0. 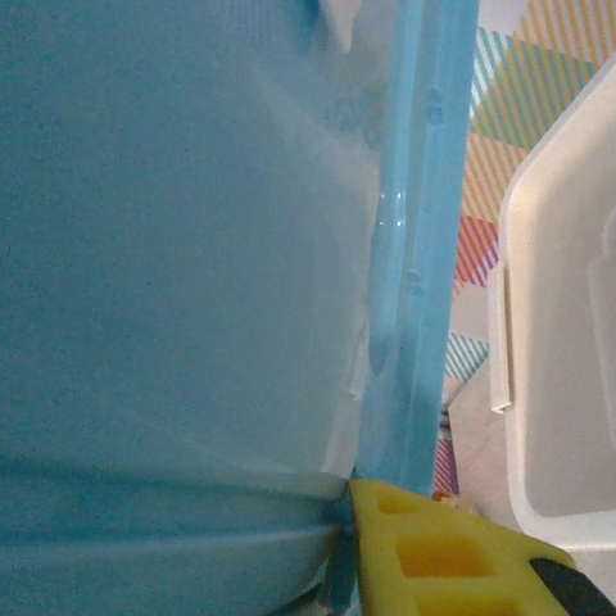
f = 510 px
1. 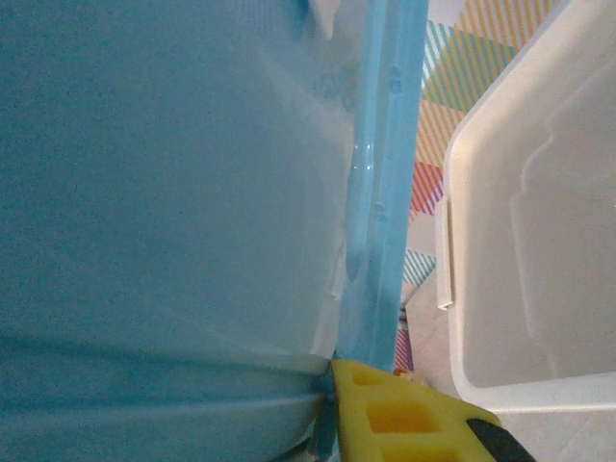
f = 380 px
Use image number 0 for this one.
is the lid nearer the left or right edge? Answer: Right.
